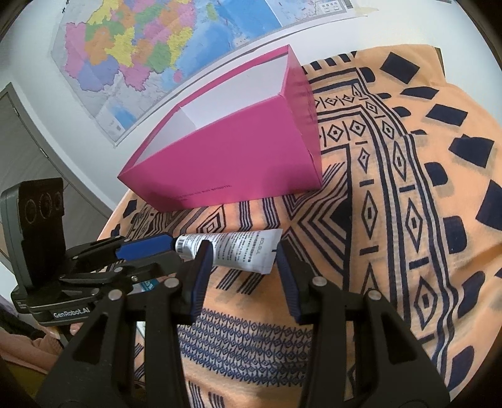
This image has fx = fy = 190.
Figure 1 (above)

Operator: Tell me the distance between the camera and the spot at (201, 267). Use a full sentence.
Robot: From the viewpoint of this photo, the spot at (201, 267) is 9.0 centimetres away.
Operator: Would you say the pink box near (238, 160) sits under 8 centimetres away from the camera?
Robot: No.
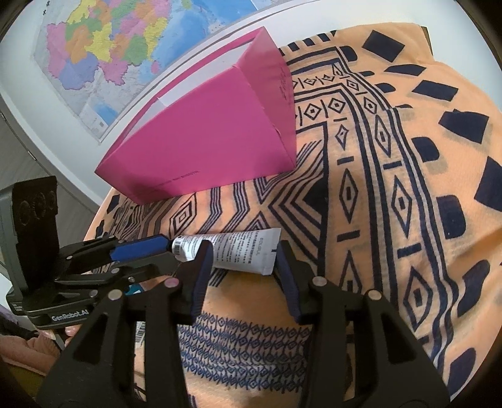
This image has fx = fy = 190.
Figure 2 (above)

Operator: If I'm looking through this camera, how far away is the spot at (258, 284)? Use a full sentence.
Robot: The distance between the lens and the spot at (258, 284) is 12.3 centimetres.
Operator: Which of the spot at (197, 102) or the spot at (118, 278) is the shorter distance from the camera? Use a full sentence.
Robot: Looking at the spot at (197, 102) and the spot at (118, 278), the camera sits closer to the spot at (118, 278).
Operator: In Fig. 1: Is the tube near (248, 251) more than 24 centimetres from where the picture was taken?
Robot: No.
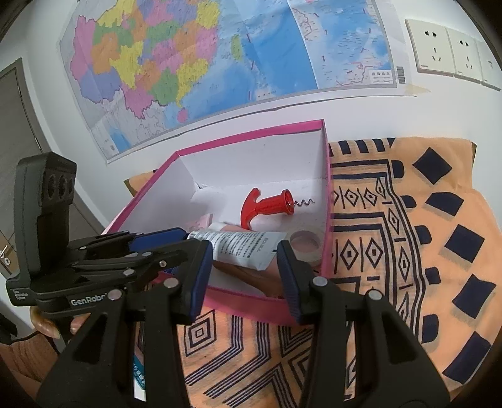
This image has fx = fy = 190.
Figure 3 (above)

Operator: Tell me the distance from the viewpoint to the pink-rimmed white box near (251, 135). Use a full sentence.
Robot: The distance between the lens and the pink-rimmed white box near (251, 135) is 29.5 centimetres.
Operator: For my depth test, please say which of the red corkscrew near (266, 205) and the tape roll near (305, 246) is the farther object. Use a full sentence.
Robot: From the camera's viewpoint, the farther of the red corkscrew near (266, 205) and the tape roll near (305, 246) is the red corkscrew.
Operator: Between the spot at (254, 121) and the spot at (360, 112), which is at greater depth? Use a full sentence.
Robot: Of the spot at (254, 121) and the spot at (360, 112), the more distant from the viewpoint is the spot at (254, 121).
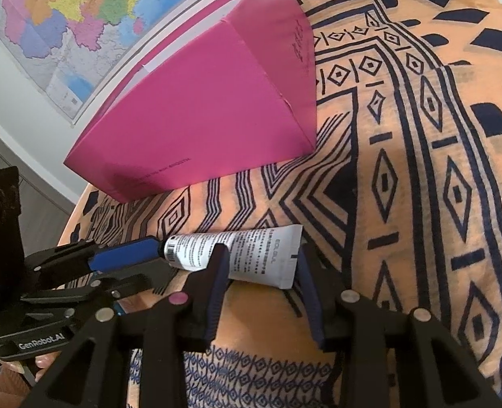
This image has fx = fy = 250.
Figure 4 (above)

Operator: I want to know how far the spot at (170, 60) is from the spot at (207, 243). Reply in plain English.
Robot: Straight-line distance, the spot at (170, 60) to the spot at (207, 243): 10.9 centimetres.
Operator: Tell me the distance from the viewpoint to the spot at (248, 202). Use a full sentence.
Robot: From the lens, the spot at (248, 202) is about 17.3 centimetres away.
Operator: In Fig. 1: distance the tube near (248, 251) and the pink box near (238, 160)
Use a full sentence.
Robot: From the tube near (248, 251) to the pink box near (238, 160) it is 8.7 centimetres.
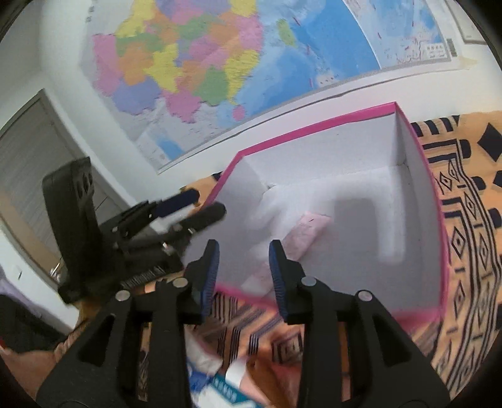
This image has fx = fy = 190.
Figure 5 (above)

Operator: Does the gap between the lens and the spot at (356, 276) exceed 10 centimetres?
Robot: Yes.
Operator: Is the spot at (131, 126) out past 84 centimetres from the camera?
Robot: No.
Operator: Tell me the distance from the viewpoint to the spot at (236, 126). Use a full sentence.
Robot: Along the camera's viewing axis, the spot at (236, 126) is 38.6 centimetres out.
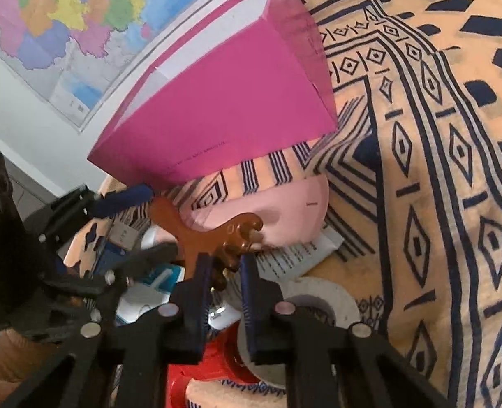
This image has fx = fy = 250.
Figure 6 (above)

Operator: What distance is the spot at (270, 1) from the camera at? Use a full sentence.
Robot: Looking through the camera, the spot at (270, 1) is about 13.4 centimetres away.
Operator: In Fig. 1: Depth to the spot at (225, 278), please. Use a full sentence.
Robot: The spot at (225, 278) is at a depth of 17.3 centimetres.
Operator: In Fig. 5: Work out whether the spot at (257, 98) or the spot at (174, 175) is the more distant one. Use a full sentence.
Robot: Out of the spot at (257, 98) and the spot at (174, 175), the one further from the camera is the spot at (174, 175).
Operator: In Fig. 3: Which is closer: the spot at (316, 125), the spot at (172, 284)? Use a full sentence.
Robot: Of the spot at (316, 125) and the spot at (172, 284), the lower depth value goes to the spot at (172, 284).
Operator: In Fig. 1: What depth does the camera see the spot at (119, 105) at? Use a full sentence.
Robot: The z-distance from the camera to the spot at (119, 105) is 50.7 centimetres.
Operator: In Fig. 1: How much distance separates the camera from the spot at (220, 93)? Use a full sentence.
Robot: The range from the camera to the spot at (220, 93) is 36.0 centimetres.
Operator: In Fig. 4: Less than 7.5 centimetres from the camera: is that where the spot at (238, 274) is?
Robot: No.
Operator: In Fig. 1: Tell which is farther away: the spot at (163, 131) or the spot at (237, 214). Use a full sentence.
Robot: Out of the spot at (163, 131) and the spot at (237, 214), the one further from the camera is the spot at (163, 131).
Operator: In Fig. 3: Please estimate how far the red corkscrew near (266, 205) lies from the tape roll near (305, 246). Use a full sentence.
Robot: As the crow flies, the red corkscrew near (266, 205) to the tape roll near (305, 246) is 9.3 centimetres.
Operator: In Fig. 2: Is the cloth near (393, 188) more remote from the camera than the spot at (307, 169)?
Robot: No.
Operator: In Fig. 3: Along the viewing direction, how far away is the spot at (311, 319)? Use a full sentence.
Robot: The estimated depth of the spot at (311, 319) from the camera is 6.3 centimetres.
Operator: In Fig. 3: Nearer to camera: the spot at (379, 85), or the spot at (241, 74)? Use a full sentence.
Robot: Of the spot at (379, 85) and the spot at (241, 74), the shallower in depth is the spot at (379, 85).
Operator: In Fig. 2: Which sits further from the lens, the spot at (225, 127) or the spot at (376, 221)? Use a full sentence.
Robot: Measured from the camera, the farther of the spot at (376, 221) and the spot at (225, 127) is the spot at (225, 127).
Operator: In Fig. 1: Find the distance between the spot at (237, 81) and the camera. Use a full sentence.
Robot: The camera depth at the spot at (237, 81) is 32.8 centimetres.
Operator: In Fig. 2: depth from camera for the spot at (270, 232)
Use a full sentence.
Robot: The spot at (270, 232) lies at roughly 13.3 centimetres from the camera.
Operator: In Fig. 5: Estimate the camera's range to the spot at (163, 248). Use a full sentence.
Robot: The spot at (163, 248) is at a depth of 12.4 centimetres.
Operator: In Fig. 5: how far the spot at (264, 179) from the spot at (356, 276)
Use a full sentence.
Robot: A string stretched from the spot at (264, 179) to the spot at (356, 276) would measure 26.4 centimetres.
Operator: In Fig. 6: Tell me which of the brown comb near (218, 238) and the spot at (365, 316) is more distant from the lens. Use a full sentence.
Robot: When the brown comb near (218, 238) and the spot at (365, 316) are compared by camera distance, the farther is the brown comb near (218, 238).
